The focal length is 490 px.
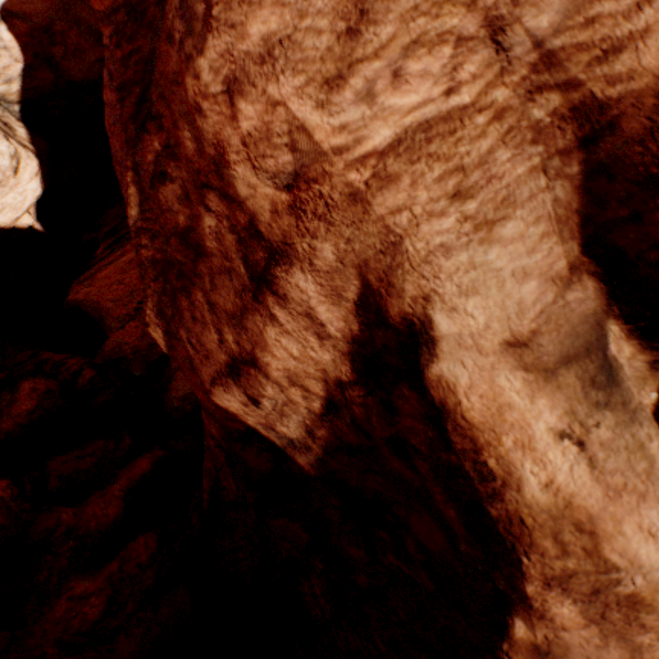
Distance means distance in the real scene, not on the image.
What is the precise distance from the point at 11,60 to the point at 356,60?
12193 millimetres

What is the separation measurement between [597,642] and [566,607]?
584mm

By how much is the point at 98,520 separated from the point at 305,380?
5.97 m

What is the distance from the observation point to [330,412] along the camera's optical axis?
19.9 feet

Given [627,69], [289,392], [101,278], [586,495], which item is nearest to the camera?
[627,69]

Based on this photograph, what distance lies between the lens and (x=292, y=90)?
4.22 metres

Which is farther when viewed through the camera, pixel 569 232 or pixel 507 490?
pixel 507 490

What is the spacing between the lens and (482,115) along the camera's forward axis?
161 inches

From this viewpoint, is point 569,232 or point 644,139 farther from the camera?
point 569,232

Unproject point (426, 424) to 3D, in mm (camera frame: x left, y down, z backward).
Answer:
(-904, 860, -4740)

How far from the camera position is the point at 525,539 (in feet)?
14.3

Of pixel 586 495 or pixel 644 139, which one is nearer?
pixel 644 139

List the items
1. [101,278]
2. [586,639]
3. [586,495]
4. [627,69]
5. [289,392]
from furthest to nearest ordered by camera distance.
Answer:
[101,278] → [289,392] → [586,639] → [586,495] → [627,69]

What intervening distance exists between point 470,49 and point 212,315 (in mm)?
4204

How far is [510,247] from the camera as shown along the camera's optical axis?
4.09m

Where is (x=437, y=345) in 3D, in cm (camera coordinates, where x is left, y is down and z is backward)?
(-96, 12, -442)

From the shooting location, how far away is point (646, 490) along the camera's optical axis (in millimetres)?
4247

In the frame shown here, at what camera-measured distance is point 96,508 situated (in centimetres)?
944

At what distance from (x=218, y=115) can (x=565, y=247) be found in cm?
345

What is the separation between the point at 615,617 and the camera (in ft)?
15.1

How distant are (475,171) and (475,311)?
1.20m

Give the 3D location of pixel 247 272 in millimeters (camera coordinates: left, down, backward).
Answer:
(936, -679, -5522)

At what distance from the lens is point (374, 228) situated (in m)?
4.24
